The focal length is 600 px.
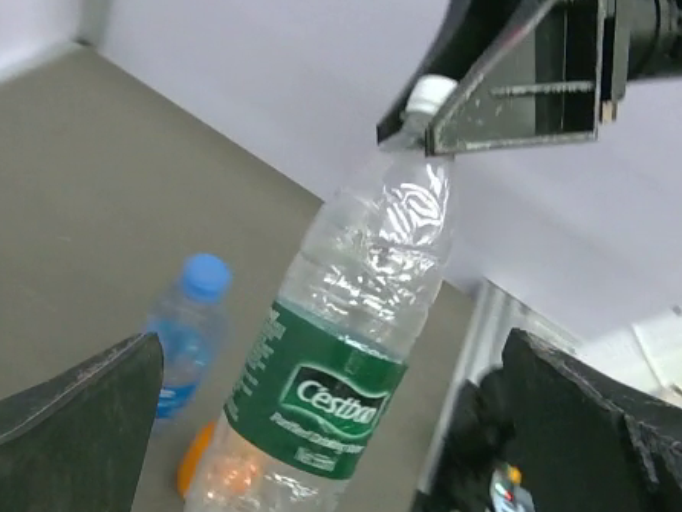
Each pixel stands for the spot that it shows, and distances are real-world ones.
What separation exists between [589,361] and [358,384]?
407 mm

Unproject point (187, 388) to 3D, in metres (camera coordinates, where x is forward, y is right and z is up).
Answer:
(0.500, -0.130, -0.113)

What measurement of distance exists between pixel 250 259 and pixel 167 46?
0.376 m

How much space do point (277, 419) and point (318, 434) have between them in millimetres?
18

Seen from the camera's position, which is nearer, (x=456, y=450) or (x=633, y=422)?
(x=633, y=422)

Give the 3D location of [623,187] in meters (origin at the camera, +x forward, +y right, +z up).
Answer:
(0.780, 0.364, 0.089)

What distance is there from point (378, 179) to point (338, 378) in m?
0.085

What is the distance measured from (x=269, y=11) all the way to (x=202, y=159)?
22.1 centimetres

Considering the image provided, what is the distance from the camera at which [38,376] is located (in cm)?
54.6

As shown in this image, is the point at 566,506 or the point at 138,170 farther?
the point at 138,170

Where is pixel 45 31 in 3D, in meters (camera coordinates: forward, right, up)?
(0.846, -0.424, 0.322)

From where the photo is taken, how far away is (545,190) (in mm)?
818

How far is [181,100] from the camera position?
3.003 ft

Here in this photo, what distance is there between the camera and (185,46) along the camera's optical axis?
88.5cm

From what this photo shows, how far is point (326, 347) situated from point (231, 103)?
2.426 ft

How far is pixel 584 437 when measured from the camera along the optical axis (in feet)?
0.333

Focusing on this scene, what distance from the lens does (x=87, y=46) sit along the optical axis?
0.922 m

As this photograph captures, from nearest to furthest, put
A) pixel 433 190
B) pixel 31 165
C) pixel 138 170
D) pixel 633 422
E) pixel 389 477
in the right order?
pixel 633 422 → pixel 433 190 → pixel 389 477 → pixel 31 165 → pixel 138 170

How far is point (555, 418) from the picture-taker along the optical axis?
115 mm

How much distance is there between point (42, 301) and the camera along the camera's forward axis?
59.5cm

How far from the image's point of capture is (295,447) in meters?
0.238

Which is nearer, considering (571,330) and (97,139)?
(97,139)

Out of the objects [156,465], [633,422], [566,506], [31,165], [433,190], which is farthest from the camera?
[31,165]
